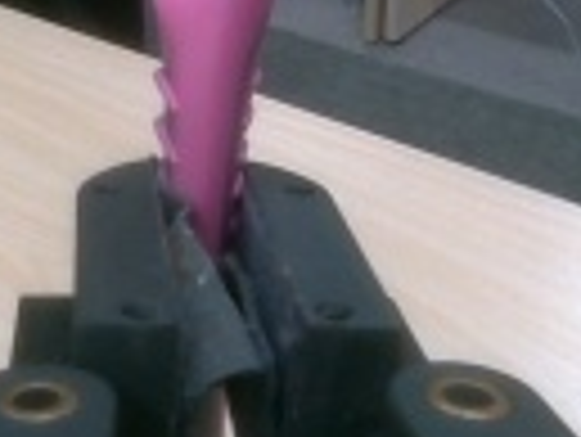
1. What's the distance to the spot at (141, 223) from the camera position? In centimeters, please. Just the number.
8.8
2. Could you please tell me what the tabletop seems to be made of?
The tabletop seems to be made of light-coloured wood or a wood-look laminate.
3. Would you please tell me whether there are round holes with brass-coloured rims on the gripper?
Yes, there are round holes with brass-coloured rims on the gripper.
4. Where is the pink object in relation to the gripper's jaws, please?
Between the gripper's jaws
